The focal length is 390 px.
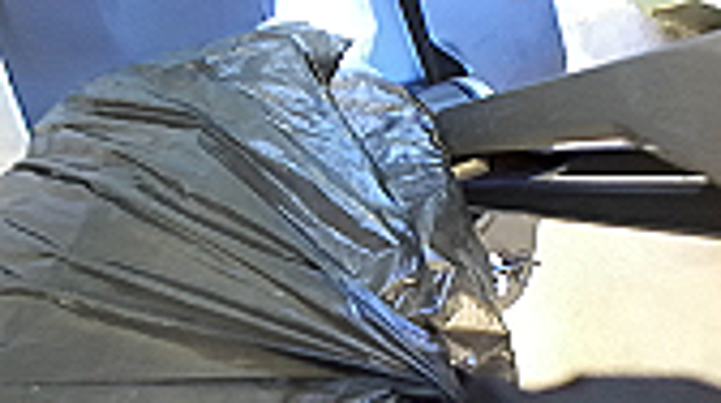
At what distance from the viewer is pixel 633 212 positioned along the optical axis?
6.69 inches

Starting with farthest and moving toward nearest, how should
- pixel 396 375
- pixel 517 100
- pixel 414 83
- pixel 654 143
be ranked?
pixel 414 83
pixel 517 100
pixel 654 143
pixel 396 375

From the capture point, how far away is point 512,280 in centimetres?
53.7

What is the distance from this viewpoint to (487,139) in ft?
0.72

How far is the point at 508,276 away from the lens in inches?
21.05

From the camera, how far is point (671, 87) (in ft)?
0.45

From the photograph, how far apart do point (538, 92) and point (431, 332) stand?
0.13 m

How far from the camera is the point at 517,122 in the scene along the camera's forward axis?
0.656 feet

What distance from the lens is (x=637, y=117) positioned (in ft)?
0.49

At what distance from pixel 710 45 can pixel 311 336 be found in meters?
0.16

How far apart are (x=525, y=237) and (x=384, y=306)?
19.14 inches

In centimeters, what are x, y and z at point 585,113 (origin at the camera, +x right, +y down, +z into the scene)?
(9.7, -3.8, 16.8)

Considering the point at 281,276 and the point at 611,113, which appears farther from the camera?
the point at 611,113

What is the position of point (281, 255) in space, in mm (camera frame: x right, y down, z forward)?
(-24, 16, 119)

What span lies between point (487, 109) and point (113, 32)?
0.33 meters

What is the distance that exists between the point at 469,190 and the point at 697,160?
0.08 m

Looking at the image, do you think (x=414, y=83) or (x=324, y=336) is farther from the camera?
(x=414, y=83)

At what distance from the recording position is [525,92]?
0.636 feet

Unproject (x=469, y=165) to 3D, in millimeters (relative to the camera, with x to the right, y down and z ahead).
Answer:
(55, -18, 194)

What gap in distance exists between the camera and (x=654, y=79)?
0.470ft

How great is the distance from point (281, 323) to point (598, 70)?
159mm

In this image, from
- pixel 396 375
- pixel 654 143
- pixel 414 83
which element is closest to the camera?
pixel 396 375

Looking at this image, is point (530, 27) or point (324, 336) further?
point (530, 27)
